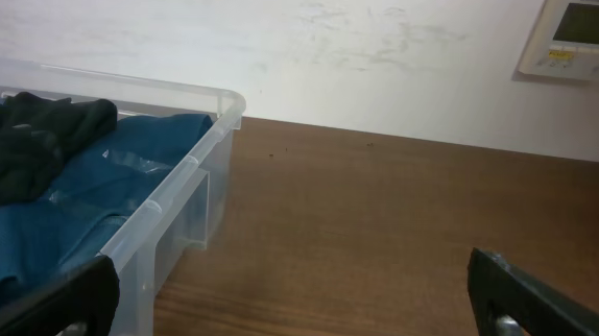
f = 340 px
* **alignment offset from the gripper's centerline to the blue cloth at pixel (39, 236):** Left 15 cm, then down 6 cm.
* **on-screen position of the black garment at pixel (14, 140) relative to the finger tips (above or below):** Above.
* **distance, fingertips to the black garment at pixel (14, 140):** 25 cm.
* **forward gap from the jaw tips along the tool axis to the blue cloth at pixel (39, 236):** 9 cm.
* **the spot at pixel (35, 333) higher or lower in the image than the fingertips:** Lower.
